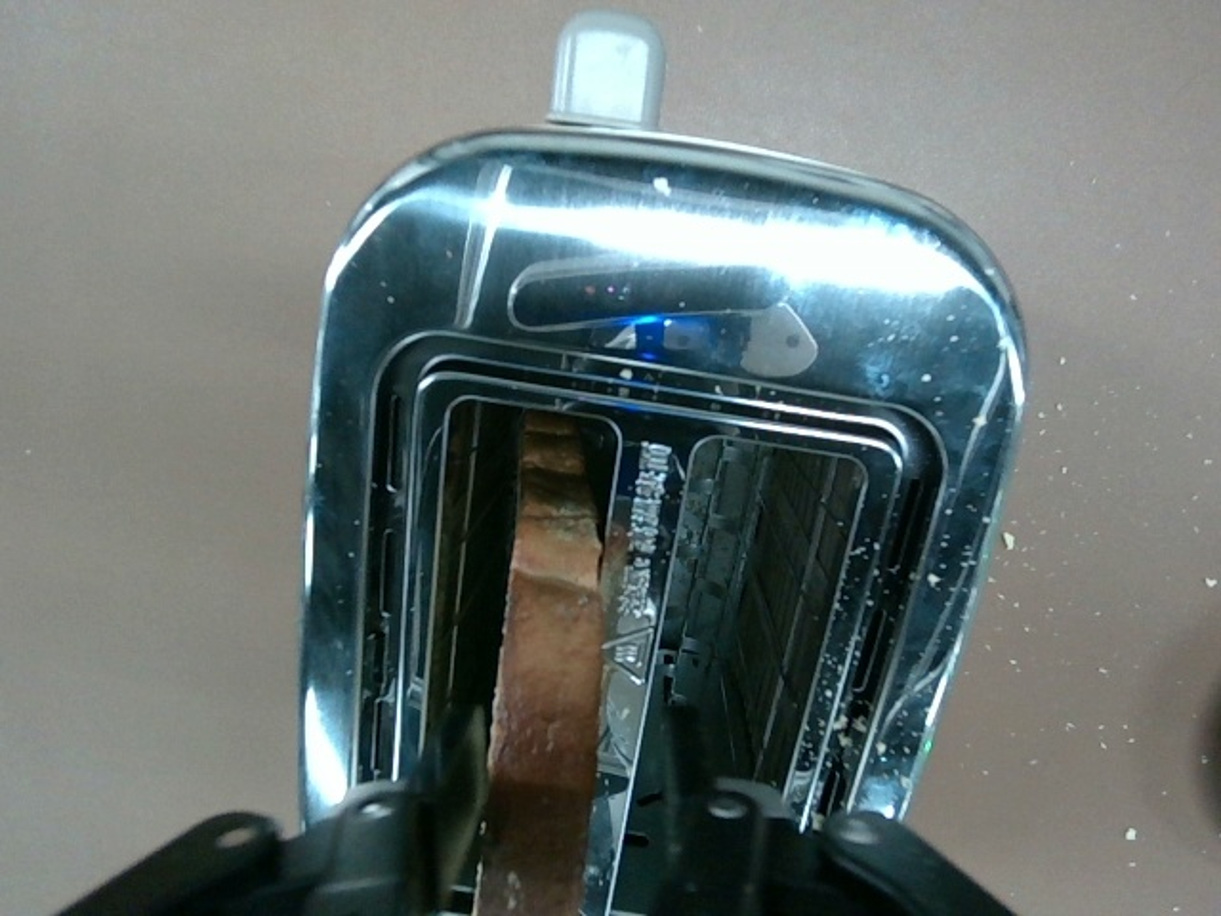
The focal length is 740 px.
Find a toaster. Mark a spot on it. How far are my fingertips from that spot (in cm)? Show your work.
Where the fingertips would meet: at (571, 746), depth ≈ 16.4 cm
Toaster: at (773, 338), depth ≈ 14.3 cm
Ahead = object depth - fingertip depth = 14.3 - 16.4 = -2.1 cm
Right of the fingertips ≈ 4.1 cm
Down from the fingertips ≈ -8.7 cm
Straight-line distance = √(ahead² + right² + down²) = √((-2.1)² + 4.1² + (-8.7)²) = 9.8 cm
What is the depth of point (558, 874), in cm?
12.5
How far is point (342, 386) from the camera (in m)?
0.153
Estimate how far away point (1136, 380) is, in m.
0.320
